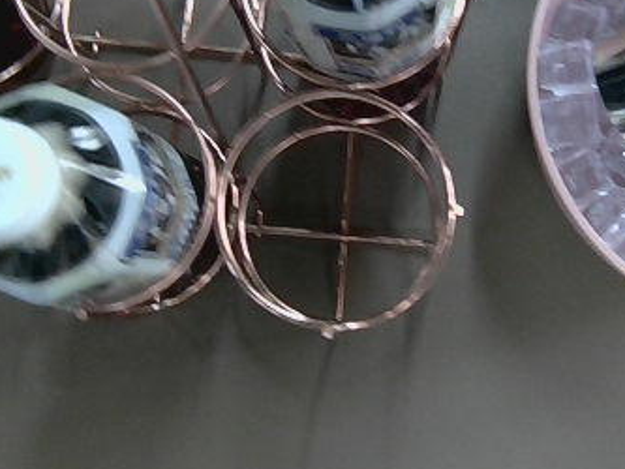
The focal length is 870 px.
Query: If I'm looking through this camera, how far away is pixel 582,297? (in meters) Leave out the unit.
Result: 0.422
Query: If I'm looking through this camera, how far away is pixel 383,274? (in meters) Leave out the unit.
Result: 0.428
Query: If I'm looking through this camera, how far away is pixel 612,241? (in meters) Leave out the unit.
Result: 0.360
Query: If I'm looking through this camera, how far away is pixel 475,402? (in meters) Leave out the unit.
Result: 0.421
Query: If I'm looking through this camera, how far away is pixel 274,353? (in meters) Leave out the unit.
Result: 0.429
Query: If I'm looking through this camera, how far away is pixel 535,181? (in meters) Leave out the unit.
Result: 0.428
